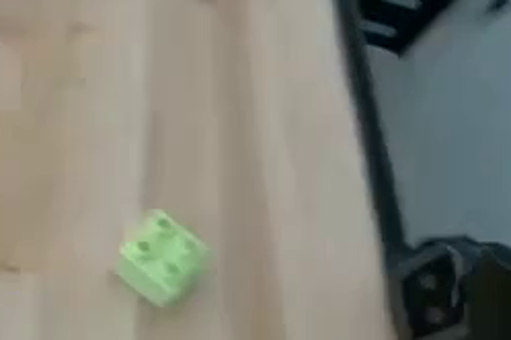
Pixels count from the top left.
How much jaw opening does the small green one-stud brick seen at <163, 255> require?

3.4 centimetres

